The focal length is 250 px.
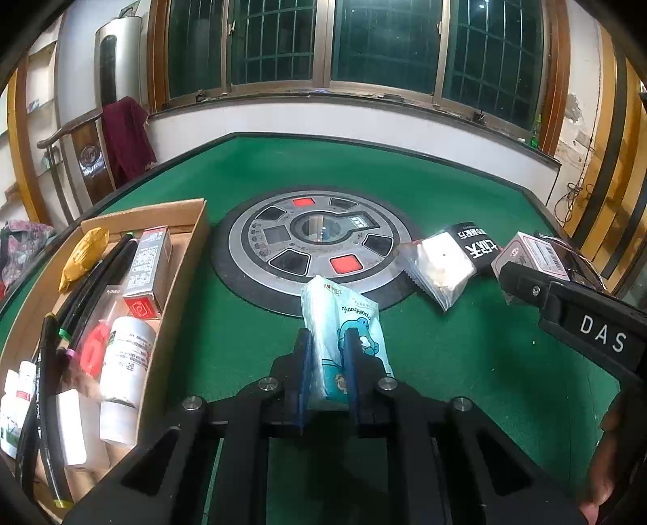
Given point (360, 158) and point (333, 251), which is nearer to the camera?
point (333, 251)

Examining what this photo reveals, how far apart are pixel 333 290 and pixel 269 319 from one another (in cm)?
6.1

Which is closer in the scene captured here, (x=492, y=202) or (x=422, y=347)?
(x=422, y=347)

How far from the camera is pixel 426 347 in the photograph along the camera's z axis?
6.16 inches

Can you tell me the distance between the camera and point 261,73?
113.2cm

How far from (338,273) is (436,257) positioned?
80 millimetres

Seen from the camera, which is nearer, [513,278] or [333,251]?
[513,278]

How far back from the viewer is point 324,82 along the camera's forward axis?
3.394ft

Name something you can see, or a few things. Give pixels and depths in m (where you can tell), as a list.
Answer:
- green table [445,363]: 0.146 m
- round grey panel [311,246]: 0.230 m
- cardboard box [177,282]: 0.146 m
- light blue tissue pack [344,323]

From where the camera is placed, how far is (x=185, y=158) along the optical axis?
1.489ft

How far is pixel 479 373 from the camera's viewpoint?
139 mm

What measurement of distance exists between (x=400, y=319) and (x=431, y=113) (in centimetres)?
118.5

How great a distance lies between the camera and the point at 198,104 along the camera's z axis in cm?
114.2

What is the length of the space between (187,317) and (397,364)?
0.152 meters

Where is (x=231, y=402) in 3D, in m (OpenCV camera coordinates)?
(-0.031, 0.042, 0.070)

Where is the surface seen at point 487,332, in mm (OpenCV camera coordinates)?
(130, 47, 165)

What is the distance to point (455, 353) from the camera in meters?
0.152

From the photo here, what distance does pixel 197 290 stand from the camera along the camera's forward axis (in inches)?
7.20
